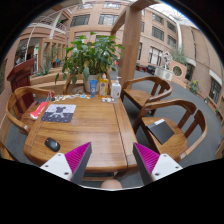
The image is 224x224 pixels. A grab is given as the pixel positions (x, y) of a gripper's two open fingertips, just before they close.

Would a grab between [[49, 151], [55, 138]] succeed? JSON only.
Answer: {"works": true}

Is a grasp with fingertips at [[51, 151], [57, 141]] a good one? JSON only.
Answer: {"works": true}

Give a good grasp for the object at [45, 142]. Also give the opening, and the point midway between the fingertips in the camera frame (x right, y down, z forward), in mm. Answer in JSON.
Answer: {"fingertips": [[48, 150], [56, 139]], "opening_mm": 78, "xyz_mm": [-304, 169, 342]}

